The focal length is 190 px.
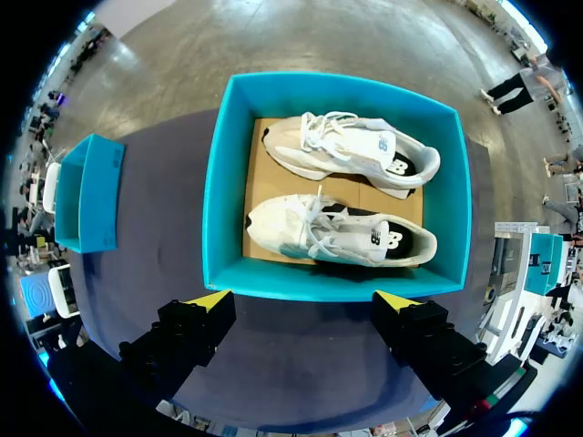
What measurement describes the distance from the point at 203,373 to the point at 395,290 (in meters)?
0.519

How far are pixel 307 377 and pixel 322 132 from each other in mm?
500

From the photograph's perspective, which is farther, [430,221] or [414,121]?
[430,221]

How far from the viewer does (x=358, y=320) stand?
34.6 cm

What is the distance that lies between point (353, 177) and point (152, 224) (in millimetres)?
452

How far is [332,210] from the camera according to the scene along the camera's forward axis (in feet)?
0.882

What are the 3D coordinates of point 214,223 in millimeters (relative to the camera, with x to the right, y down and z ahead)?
(-113, 0, 224)

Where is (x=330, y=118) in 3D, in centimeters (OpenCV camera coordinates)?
(3.8, -15.3, 24.8)

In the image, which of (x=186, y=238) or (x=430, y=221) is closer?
(x=430, y=221)

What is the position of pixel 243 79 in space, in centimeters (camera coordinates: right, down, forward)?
(-8.8, -21.0, 21.1)

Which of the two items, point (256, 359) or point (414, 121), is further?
point (256, 359)

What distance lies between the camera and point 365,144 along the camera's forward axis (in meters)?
0.243

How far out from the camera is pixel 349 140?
25.2 cm

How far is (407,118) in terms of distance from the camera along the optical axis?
0.271 m

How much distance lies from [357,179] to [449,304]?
0.391 m

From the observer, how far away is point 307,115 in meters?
0.248

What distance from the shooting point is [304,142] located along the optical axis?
0.255 metres

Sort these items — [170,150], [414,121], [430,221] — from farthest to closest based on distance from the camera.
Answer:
[170,150] > [430,221] > [414,121]

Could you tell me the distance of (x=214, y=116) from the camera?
0.342 meters

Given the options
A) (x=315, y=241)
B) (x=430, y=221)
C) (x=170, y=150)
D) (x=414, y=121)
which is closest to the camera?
(x=315, y=241)

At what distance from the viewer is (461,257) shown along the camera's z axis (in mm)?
217

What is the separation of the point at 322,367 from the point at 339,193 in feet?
1.257

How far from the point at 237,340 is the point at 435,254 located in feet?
1.441
